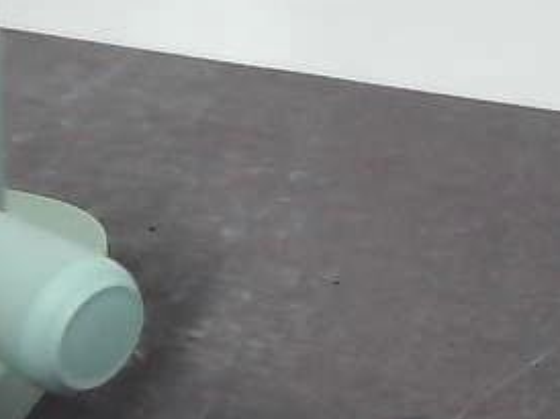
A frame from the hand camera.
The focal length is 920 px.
Comparing the surface at (315, 29) with the surface at (522, 317), the nearer to the camera is the surface at (522, 317).
Given the surface at (48, 375) and the surface at (205, 340), the farther one from the lens is the surface at (205, 340).
Of the surface at (483, 289) and the surface at (276, 50), nearest the camera position is the surface at (483, 289).
The distance between the lens and the surface at (405, 293) is 17.6 in.
The actual distance between the surface at (405, 293) and the surface at (522, 317) is close to 2.3 in.
distance from the surface at (315, 29) to the surface at (276, 50) is roughly 1.4 in
